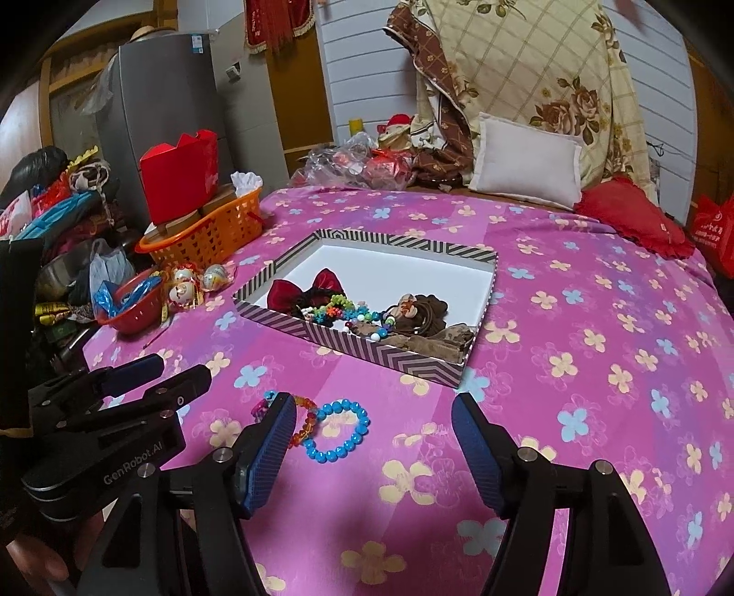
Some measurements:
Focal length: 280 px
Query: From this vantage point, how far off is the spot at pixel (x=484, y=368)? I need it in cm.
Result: 27.4 cm
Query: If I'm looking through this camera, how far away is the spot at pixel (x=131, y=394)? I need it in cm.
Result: 29.5 cm
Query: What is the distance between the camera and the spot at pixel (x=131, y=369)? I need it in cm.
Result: 14.3 cm
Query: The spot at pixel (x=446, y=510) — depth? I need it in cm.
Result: 17.7 cm
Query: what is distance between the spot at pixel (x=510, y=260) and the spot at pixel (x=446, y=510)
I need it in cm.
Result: 40.1 cm
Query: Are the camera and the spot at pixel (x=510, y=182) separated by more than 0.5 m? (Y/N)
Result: Y
